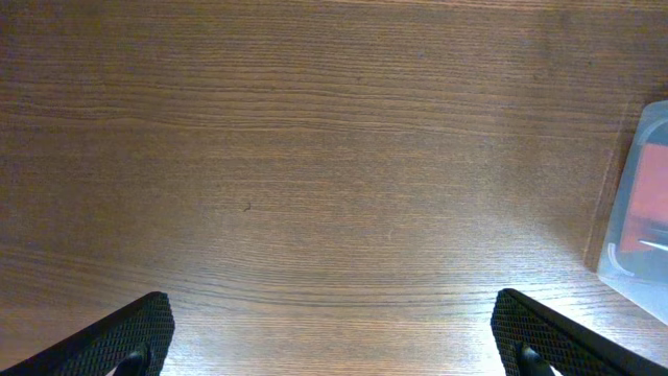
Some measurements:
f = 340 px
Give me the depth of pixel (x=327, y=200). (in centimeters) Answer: It's 30.4 cm away.
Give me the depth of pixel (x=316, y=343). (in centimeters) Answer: It's 32.6 cm away.
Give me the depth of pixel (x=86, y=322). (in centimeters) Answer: It's 32.1 cm away.
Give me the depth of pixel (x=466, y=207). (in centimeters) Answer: It's 30.6 cm away.
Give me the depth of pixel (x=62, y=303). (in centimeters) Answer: It's 31.8 cm away.
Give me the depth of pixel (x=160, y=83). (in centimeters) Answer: It's 28.7 cm away.
